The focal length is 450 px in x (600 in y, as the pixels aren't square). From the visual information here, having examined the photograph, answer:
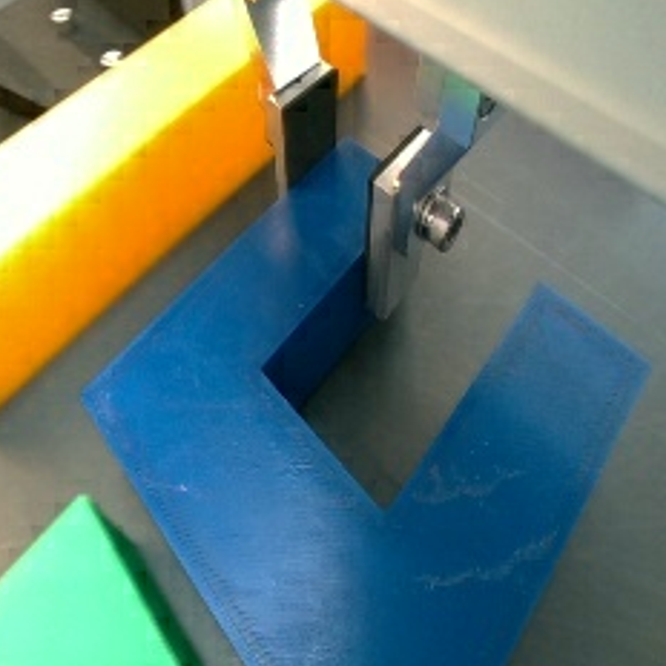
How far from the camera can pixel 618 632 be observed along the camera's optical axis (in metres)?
0.113

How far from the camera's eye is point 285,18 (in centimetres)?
13.6

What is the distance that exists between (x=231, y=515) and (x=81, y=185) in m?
0.092

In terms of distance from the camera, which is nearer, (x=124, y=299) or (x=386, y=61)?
(x=124, y=299)

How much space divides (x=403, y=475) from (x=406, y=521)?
0.027 m

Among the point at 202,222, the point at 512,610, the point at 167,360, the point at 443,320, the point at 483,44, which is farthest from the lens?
the point at 202,222

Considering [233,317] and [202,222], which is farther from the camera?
[202,222]

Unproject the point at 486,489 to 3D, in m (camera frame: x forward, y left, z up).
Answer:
(0.109, -0.037, -0.029)

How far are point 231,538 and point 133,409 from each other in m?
0.041

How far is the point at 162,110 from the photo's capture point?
152 millimetres

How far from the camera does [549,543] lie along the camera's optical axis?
0.339ft

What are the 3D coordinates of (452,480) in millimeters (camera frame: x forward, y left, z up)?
(110, -29, -27)

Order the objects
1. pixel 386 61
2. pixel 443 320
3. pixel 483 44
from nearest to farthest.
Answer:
pixel 483 44
pixel 443 320
pixel 386 61

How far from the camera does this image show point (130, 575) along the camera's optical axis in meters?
0.096

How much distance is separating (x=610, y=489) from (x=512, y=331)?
44mm

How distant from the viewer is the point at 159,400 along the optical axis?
0.122 meters

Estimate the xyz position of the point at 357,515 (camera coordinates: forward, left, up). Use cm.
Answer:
(10.7, -0.6, -3.3)

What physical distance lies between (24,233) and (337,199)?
0.098 metres

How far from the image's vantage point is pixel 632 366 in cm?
12.3

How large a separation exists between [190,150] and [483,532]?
0.134 metres

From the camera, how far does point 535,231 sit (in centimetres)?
17.1

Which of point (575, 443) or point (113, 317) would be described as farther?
point (113, 317)

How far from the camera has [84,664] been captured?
0.087m
